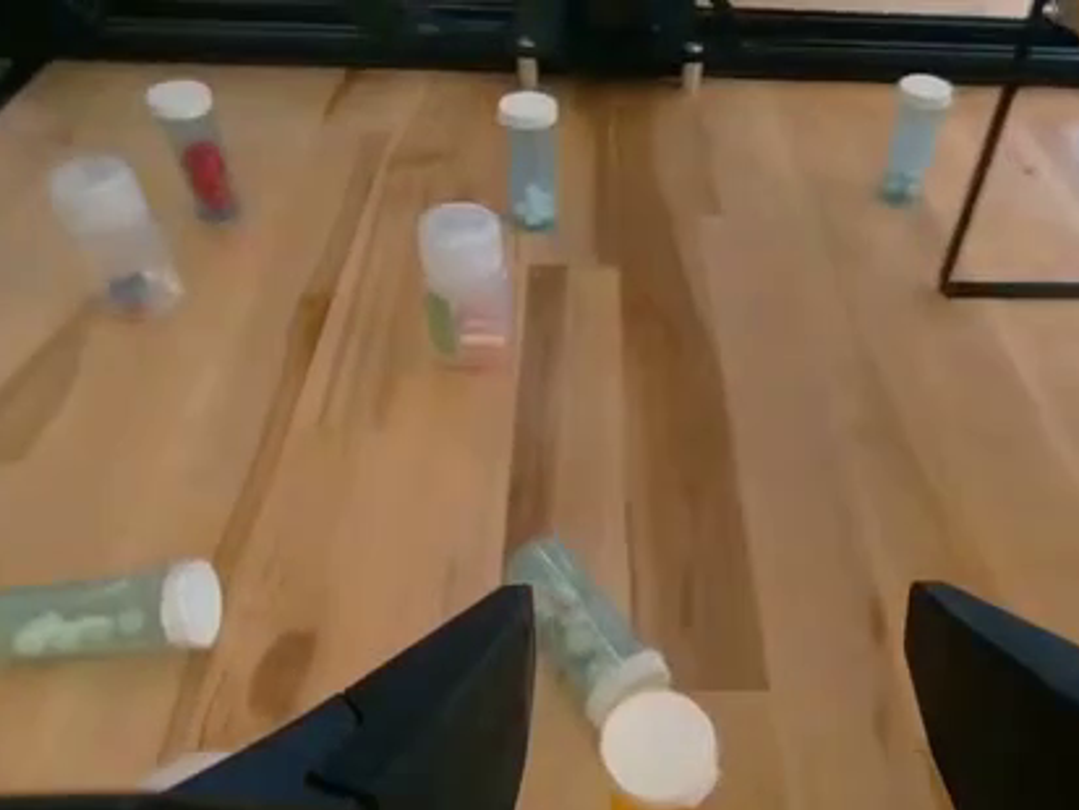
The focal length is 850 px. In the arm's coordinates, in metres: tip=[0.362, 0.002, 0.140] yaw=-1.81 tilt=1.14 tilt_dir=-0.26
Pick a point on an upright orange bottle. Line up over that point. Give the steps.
Upright orange bottle: pixel (651, 779)
Spot straight below the gripper: below the image
Error right in the image ≈ -0.009 m
Error up in the image ≈ 0.018 m
Image right, in the arm's axes = (cos(yaw), sin(yaw)) = (cos(-1.81), sin(-1.81)) = (-0.237, -0.972)
Image up, in the arm's axes = (-sin(yaw), cos(yaw)) = (0.972, -0.237)
Move = error right × image right + error up × image up = -0.009 × (-0.237, -0.972) + 0.018 × (0.972, -0.237) = (0.020, 0.004) m
Target = tip + move = (0.362, 0.002) + (0.020, 0.004) = (0.382, 0.006) m
Length of the move = √(0.020² + 0.004²) = 0.02040 m
Lined up before moving (within 0.02 m)? 0.02040 ≥ 0.02, so no
